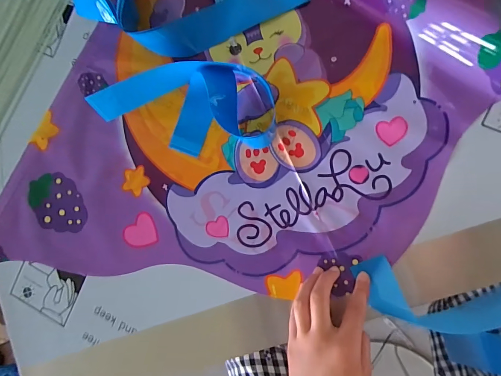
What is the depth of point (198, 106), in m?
0.372
